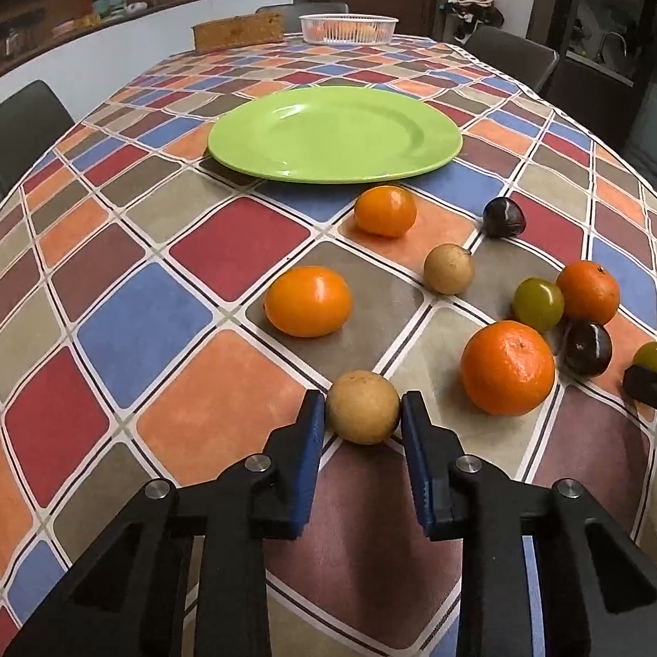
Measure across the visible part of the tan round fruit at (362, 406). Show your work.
Real span ≈ 2.6 cm
Opposite edges: (358, 443), (366, 371)
Span in pixels = sqrt((366 - 358)^2 + (443 - 371)^2) = 72 px
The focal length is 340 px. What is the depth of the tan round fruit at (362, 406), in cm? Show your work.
Depth = focal length * real span / span in pixels = 340 * 2.6 / 72 = 12.3 cm
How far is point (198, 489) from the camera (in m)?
0.070
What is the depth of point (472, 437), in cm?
13.0
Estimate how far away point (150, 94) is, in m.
0.422
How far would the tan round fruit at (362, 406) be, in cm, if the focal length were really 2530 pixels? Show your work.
Depth = focal length * real span / span in pixels = 2530 * 2.6 / 72 = 91.4 cm
